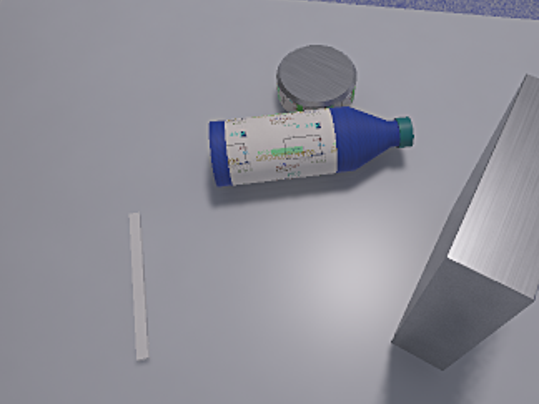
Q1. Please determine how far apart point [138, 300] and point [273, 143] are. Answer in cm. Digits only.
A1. 18

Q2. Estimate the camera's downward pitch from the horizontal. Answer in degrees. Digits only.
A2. 64

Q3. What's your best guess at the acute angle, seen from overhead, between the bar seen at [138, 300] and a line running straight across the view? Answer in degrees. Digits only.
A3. 80

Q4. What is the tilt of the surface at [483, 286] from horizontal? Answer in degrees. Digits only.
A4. 89

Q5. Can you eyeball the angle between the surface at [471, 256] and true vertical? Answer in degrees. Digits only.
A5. 89

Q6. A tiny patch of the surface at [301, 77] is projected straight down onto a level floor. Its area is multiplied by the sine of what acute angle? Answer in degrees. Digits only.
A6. 90

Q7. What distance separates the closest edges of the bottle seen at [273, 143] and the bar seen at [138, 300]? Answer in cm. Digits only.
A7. 8

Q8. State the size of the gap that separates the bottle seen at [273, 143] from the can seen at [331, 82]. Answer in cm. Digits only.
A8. 1

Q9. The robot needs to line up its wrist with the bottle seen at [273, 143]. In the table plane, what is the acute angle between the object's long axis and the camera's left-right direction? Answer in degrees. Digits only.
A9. 6

